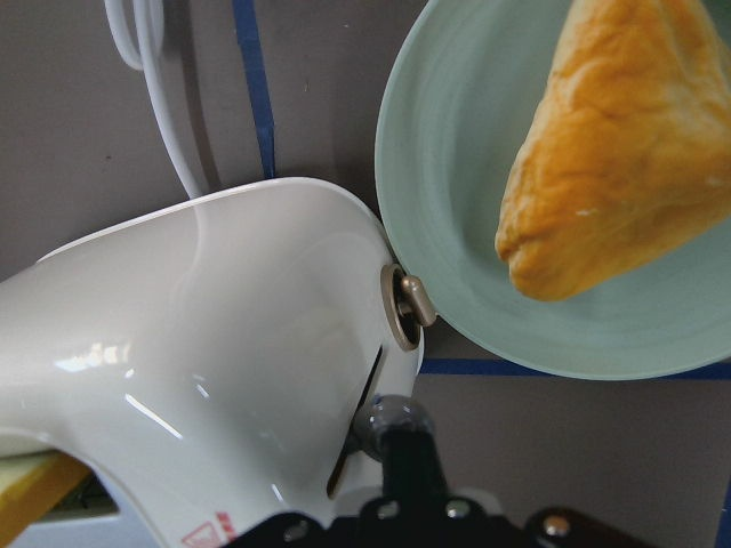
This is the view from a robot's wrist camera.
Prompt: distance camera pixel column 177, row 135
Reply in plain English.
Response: Depth: 269 millimeters.

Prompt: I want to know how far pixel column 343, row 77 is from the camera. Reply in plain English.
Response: Around 242 millimeters.

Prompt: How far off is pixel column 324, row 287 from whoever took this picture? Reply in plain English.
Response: Somewhere near 187 millimeters.

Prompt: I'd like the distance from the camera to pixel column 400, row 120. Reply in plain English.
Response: 224 millimeters.

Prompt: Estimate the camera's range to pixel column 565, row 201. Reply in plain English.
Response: Approximately 199 millimeters.

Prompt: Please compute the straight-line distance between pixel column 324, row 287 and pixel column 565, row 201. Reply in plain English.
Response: Somewhere around 96 millimeters.

